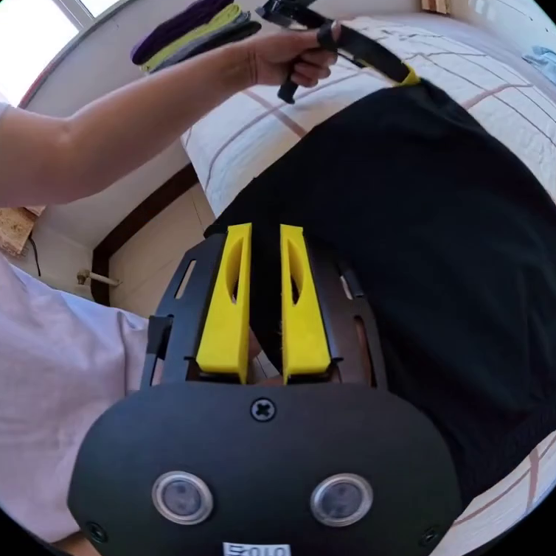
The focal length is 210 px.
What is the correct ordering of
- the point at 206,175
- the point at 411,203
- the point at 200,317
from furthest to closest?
the point at 206,175
the point at 411,203
the point at 200,317

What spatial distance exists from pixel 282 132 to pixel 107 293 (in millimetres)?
1569

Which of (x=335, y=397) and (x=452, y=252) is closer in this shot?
(x=335, y=397)

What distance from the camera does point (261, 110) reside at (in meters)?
0.256

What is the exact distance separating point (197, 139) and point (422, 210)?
15.64 inches

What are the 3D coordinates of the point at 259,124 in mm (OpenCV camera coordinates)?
(-24, -218, 245)

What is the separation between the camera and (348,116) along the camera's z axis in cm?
17.3

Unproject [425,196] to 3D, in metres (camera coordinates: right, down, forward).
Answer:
(0.118, -0.061, 0.133)

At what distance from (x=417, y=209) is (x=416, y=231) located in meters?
0.020

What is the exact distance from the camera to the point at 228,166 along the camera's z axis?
0.253 meters

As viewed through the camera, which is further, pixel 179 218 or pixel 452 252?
pixel 179 218

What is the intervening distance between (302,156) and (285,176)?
28 mm

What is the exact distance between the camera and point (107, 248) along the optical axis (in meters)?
1.228

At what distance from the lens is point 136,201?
1.094m

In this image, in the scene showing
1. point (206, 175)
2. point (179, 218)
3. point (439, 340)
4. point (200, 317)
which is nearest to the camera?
point (200, 317)

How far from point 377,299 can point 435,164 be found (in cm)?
13.0

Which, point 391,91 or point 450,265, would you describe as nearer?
point 450,265

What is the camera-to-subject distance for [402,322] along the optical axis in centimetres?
12.1

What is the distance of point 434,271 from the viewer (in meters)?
0.121

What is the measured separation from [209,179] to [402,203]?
0.277 m

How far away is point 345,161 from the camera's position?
0.164m

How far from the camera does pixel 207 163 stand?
29.6 cm

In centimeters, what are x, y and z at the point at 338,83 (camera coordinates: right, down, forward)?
(10.5, -30.8, 23.2)
